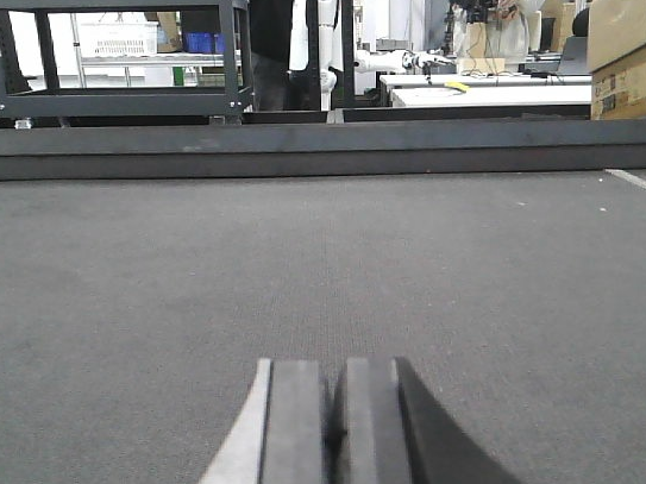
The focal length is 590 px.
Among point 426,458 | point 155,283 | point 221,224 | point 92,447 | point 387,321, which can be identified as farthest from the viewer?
point 221,224

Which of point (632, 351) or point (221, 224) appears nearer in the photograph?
point (632, 351)

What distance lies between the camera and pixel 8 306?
522 mm

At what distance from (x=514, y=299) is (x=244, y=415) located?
46.5 centimetres

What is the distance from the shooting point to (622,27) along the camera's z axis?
1.00 m

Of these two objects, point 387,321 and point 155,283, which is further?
point 155,283

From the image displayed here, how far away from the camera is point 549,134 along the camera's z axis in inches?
37.20

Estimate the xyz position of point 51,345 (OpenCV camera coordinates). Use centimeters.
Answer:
(-20.8, 8.0, 45.8)

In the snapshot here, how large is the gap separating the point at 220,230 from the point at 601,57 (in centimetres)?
79.9

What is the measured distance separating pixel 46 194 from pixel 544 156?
0.77 m

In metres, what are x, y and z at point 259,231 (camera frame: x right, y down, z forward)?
(-0.075, -0.013, 0.704)

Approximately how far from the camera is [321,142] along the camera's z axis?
0.96 m

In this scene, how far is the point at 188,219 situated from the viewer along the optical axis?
0.75m

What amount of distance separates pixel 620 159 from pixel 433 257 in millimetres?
512

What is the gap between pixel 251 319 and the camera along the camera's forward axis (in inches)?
19.53

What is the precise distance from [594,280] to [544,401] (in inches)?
8.57

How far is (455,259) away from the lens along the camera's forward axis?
0.61m

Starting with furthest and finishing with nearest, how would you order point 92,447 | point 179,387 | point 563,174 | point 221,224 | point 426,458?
1. point 563,174
2. point 221,224
3. point 179,387
4. point 92,447
5. point 426,458

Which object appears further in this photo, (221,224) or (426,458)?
(221,224)

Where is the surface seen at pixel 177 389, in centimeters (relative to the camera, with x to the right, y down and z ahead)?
(-9.8, 10.0, 40.1)

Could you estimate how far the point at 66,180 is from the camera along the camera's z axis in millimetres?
966

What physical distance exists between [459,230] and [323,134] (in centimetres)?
35.0

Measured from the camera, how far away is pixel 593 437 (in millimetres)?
347
